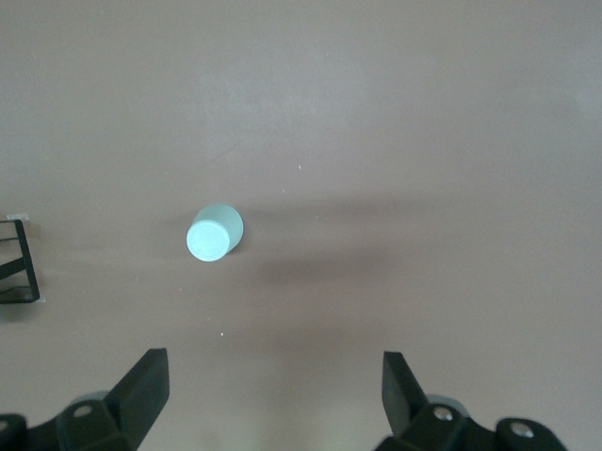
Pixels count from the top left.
Which one is less deep in the scene, the table at (272, 392) or the point at (422, 424)? Answer in a sentence. The closer one is the point at (422, 424).
How far does the point at (336, 217) lie from the point of view of this shot? (in cm) Answer in a sentence. Its depth is about 55.7 cm.
In this picture, how far from the camera is the point at (494, 138)? (in cm) Tell me briefly. Approximately 53.7 cm.
What distance is the point at (161, 162) from the camera at? (in cm) Answer in a sentence. That's 53.5 cm.
The point at (243, 297) is how far from the camera? (in cm) Tell me briefly. Maybe 58.1 cm.
